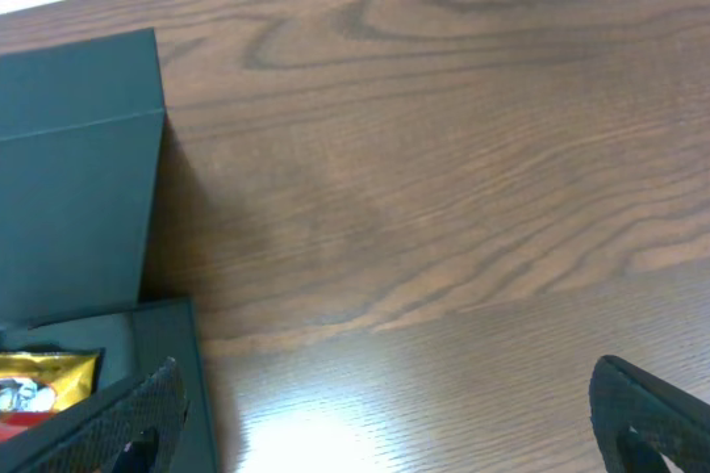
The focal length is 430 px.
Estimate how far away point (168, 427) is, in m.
0.091
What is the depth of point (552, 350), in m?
0.361
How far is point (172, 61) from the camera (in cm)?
37.9
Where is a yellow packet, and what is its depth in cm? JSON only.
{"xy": [21, 381], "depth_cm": 34.4}
